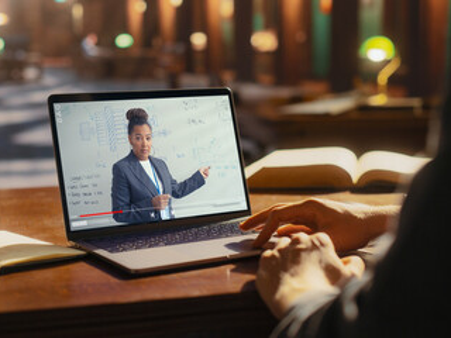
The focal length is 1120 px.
Is it the open book located at <331, 169> or the laptop keyboard that's larger?
=> open book
Which is at a greater distance from the camera, the open book located at <331, 169> or the laptop keyboard?
=> open book
